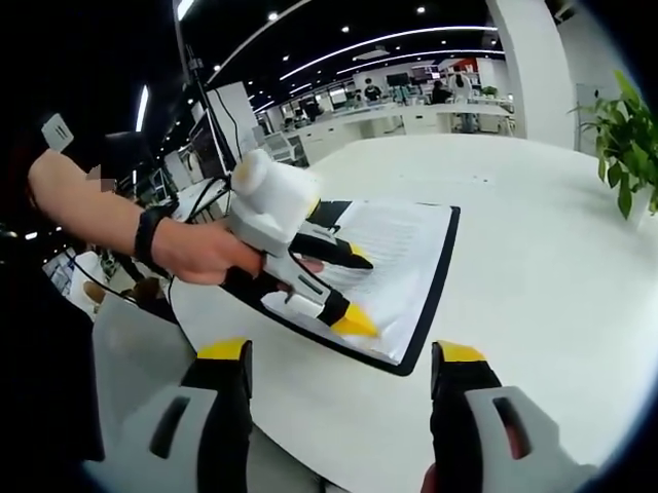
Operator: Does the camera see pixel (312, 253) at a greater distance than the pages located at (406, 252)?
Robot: nope
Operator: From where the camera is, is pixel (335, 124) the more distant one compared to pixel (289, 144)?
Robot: nope
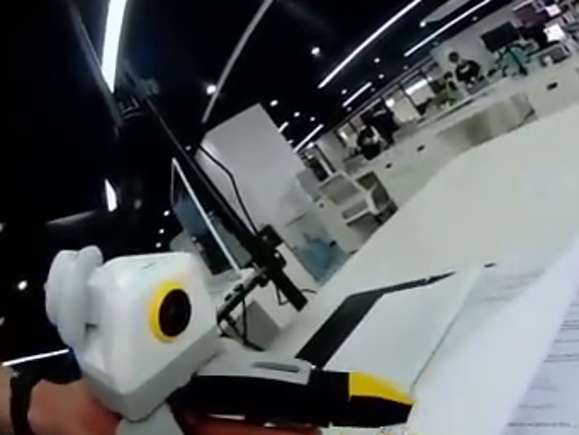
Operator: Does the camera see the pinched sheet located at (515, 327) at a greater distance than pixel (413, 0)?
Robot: nope
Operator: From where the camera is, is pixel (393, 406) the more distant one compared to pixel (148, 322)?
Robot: yep
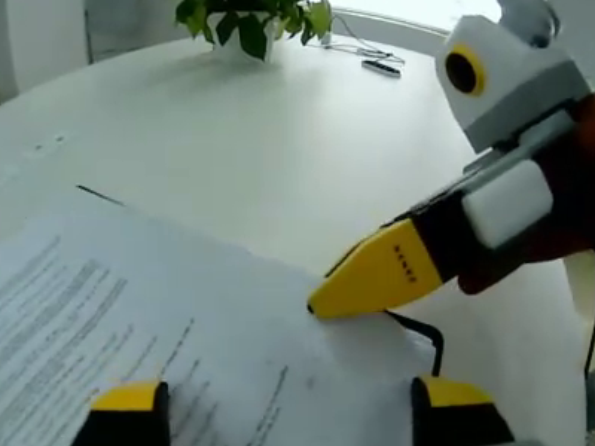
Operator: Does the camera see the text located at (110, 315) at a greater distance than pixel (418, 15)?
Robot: nope
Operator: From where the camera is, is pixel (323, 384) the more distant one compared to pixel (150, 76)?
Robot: nope
